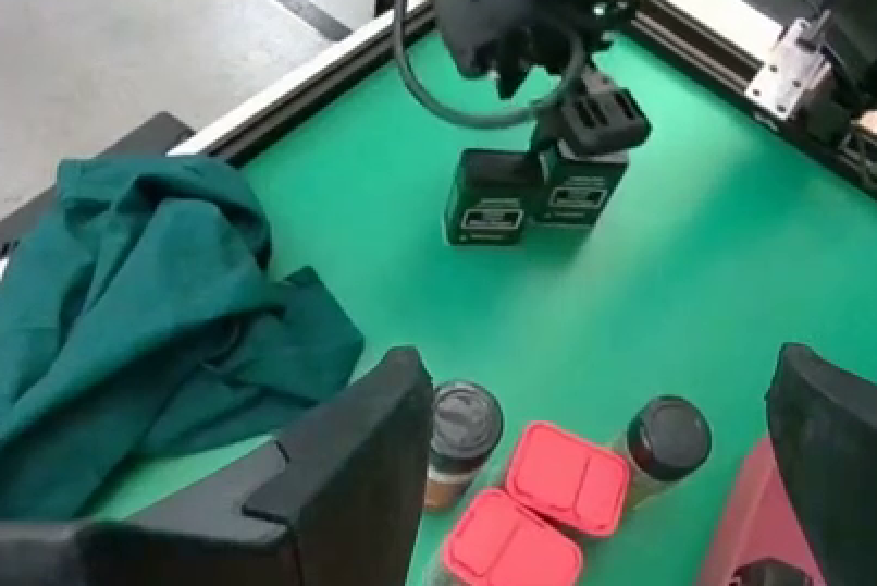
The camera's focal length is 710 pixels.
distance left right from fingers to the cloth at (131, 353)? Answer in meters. left by 0.224 m
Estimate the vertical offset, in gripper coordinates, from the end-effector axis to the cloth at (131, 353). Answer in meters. down by 0.117 m
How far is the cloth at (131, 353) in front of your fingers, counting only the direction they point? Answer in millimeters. approximately 234 mm
